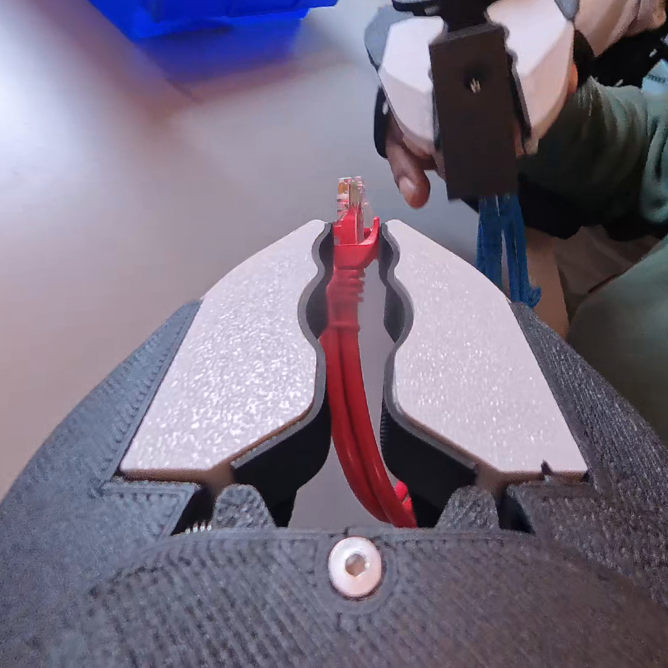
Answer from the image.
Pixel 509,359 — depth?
Pixel 509,359 sits about 8.2cm away.
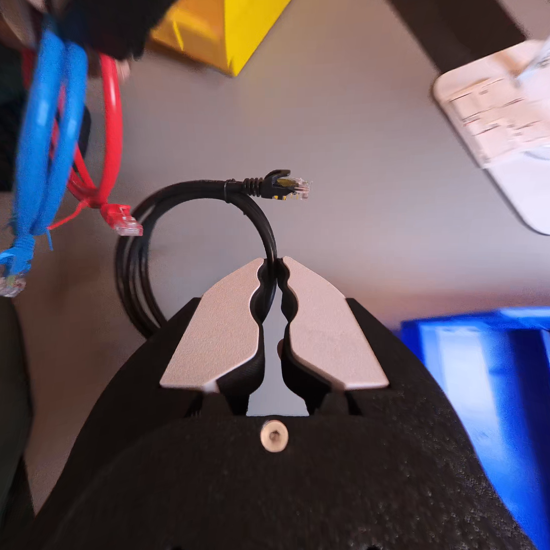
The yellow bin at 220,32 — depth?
The yellow bin at 220,32 sits about 23.1cm away.
